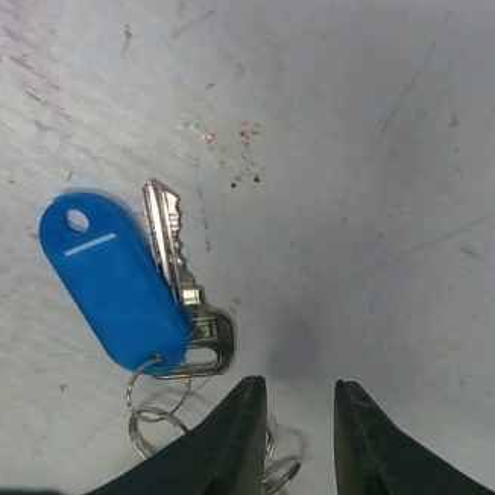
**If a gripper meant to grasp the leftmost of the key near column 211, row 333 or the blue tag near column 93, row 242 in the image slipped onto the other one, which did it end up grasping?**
The key.

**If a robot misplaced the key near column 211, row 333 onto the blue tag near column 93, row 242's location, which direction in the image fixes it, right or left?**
Right.

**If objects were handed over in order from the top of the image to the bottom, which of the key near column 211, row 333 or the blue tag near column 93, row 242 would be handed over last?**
The key.

